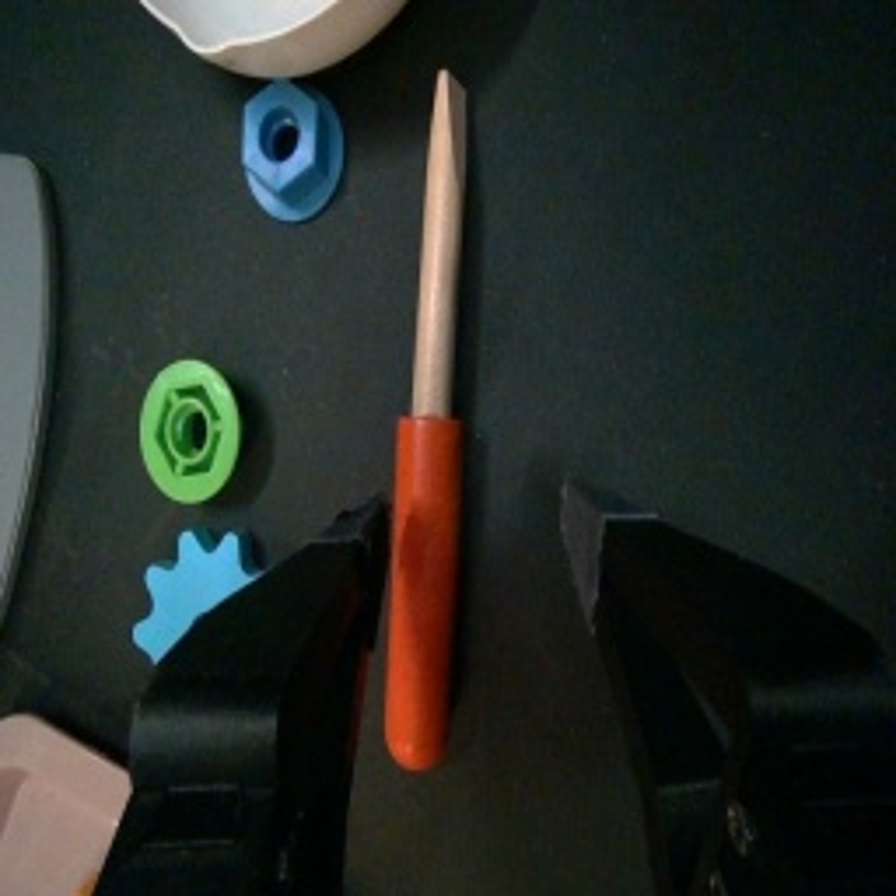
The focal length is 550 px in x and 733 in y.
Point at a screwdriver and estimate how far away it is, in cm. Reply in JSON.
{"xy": [421, 460], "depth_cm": 14.5}
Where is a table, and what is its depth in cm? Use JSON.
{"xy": [684, 250], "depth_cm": 14.9}
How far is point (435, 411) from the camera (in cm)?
14.7
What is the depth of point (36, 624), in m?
0.18
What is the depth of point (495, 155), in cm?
15.8
